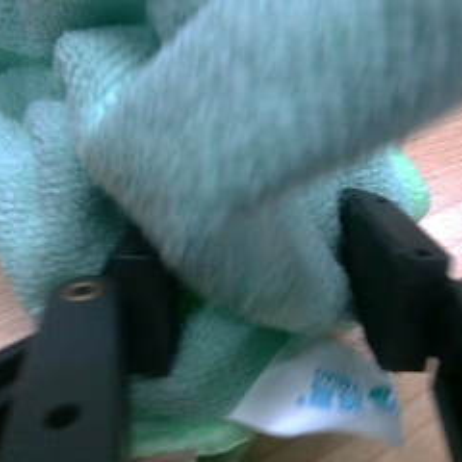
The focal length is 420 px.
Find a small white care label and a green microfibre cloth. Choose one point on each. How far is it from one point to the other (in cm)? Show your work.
Small white care label: pixel (320, 391), depth ≈ 8.1 cm
Green microfibre cloth: pixel (189, 118), depth ≈ 5.4 cm
Difference in the image plane ≈ 5.1 cm
Depth difference = 8.1 - 5.4 = 2.7 cm
Total distance = sqrt(difference in the image plane^2 + depth difference^2) = sqrt(5.1^2 + 2.7^2) = 5.8 cm
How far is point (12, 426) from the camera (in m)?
0.05
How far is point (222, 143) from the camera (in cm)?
5.3
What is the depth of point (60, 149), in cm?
8.0
